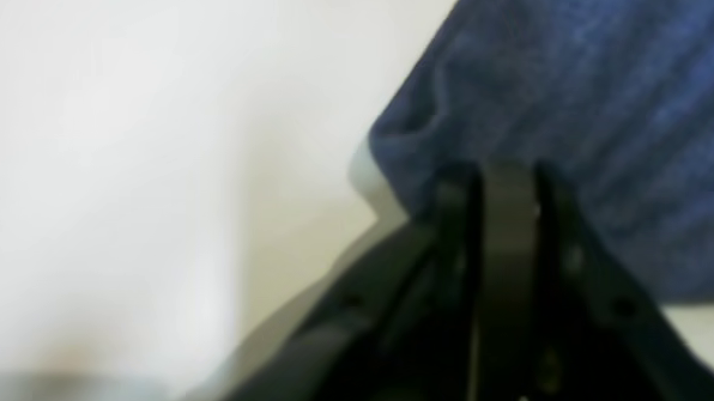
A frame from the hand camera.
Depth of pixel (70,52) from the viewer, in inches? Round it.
5 in.

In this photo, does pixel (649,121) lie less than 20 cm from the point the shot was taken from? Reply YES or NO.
YES.

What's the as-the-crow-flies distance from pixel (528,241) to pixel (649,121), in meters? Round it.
It's about 0.05 m.

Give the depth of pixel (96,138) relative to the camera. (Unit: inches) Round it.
I'd say 5 in.

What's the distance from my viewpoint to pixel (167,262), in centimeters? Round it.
The depth is 12 cm.

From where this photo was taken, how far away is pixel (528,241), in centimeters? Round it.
9 cm.

